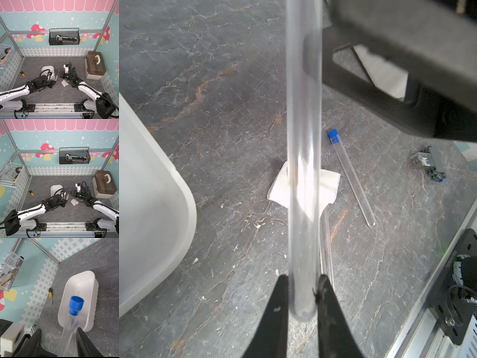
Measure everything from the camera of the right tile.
The camera sees the white wipe @ <279, 186> at a depth of 27.1 cm.
From where the picture was taken, the spot at pixel <350, 173> is about 32.8 cm away.
Measured in 3D, the distance from the spot at pixel <214, 121> to the spot at pixel <418, 210> is 36.9 cm.
The scene depth at the spot at pixel <418, 210> is 36.5 cm.
From the look of it, the spot at pixel <397, 303> is 28.4 cm from the camera.
The depth of the spot at pixel <154, 121> is 23.6 cm.
Looking through the camera, the spot at pixel <134, 70> is about 24.7 cm away.
In this image, the depth of the spot at pixel <266, 232> is roughly 24.5 cm.
